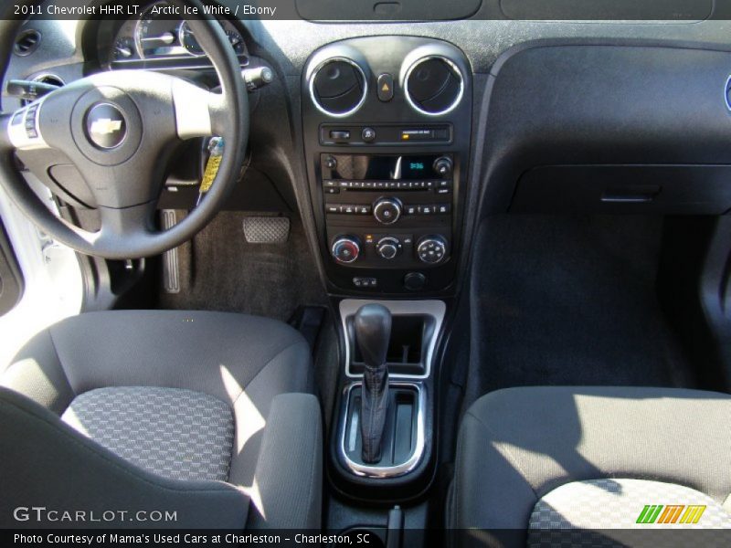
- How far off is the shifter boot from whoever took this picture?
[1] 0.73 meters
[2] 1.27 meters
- 2
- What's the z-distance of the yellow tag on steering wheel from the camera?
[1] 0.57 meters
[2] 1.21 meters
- 2
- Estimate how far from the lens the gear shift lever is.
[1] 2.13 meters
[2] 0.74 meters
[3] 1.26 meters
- 3
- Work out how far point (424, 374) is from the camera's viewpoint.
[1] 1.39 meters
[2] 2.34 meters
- 1
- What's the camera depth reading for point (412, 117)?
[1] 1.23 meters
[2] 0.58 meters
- 1
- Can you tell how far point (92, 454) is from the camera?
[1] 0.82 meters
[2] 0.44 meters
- 1
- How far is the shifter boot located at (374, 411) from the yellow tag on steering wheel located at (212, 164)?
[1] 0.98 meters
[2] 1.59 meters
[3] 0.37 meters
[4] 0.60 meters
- 3
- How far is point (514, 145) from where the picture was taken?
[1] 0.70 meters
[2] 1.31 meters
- 2
